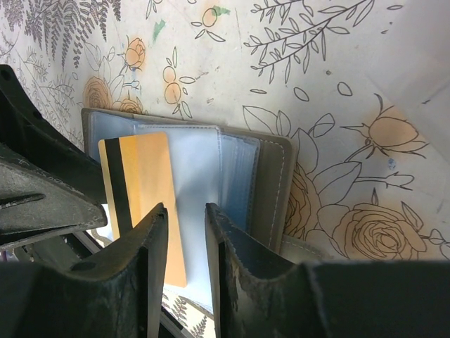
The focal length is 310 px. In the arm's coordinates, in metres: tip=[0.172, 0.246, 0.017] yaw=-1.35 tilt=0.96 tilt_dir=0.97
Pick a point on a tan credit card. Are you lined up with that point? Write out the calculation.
Tan credit card: at (134, 155)
Where the gripper would land if lowered vertically: (192, 207)
Error right in the picture ≈ -0.035 m
Error up in the picture ≈ 0.023 m
Picture right, in the arm's axes = (cos(yaw), sin(yaw)) = (cos(-1.35), sin(-1.35)) = (0.219, -0.976)
Picture up, in the arm's axes = (-sin(yaw), cos(yaw)) = (0.976, 0.219)
Move = error right · picture right + error up · picture up = -0.035 · (0.219, -0.976) + 0.023 · (0.976, 0.219) = (0.015, 0.039) m
Goal = tip + move = (0.172, 0.246) + (0.015, 0.039) = (0.187, 0.285) m
Length of the move = √(0.015² + 0.039²) = 0.042 m
Lined up (within 0.02 m)? 0.042 ≥ 0.02, so no
